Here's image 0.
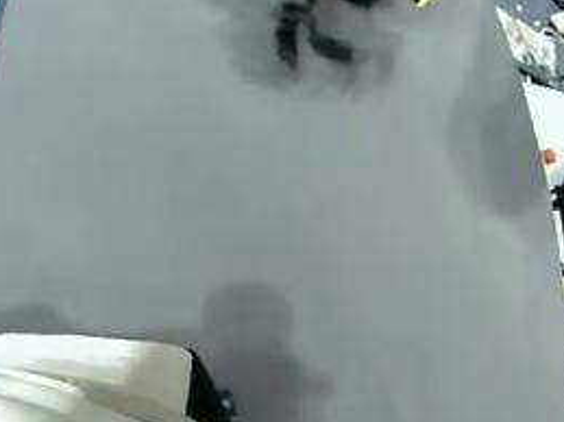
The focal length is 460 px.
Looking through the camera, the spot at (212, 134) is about 42 cm away.
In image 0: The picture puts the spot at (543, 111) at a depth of 78 cm.
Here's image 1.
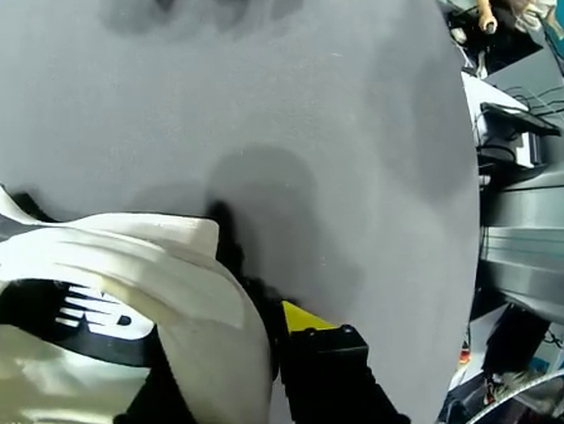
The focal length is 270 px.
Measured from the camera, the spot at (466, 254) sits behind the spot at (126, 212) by 6 cm.
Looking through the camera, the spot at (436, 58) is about 20 cm away.
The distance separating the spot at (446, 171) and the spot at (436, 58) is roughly 12 cm.
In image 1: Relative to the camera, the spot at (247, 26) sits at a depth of 16 cm.
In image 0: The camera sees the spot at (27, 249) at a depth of 36 cm.
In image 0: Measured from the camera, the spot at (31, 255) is 36 cm away.
